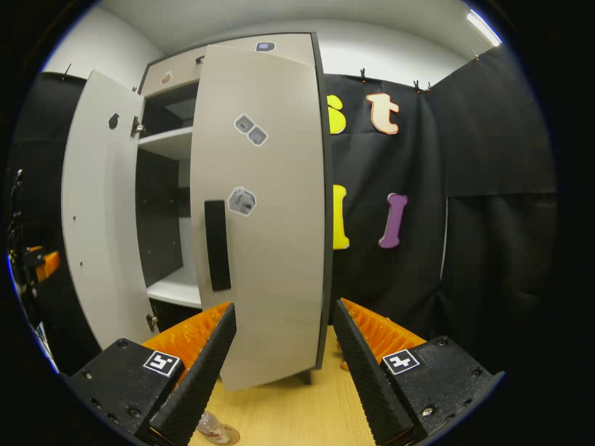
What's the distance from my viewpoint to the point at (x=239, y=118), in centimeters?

Roughly 35.1 centimeters.

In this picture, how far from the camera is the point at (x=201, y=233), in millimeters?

350 millimeters.

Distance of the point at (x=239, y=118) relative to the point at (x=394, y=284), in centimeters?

Roughly 107.2 centimeters.

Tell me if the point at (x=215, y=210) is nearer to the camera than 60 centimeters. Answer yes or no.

yes

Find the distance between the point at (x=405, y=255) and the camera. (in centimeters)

It's roughly 102.8 centimeters from the lens.

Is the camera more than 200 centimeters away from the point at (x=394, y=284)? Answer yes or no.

no

